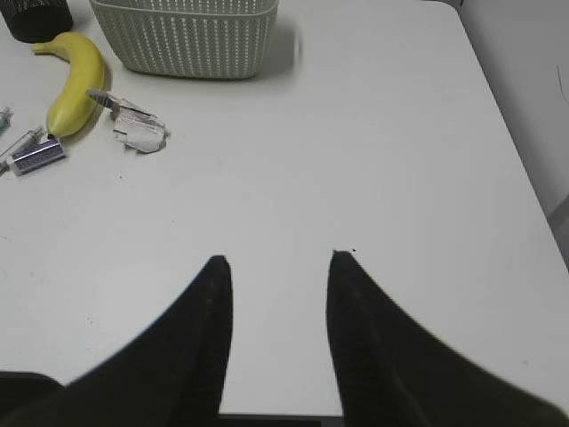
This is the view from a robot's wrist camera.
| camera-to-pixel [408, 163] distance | 45 cm |
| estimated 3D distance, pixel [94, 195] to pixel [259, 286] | 18 cm |
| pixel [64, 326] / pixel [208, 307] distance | 30 cm |
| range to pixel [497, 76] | 55 cm |
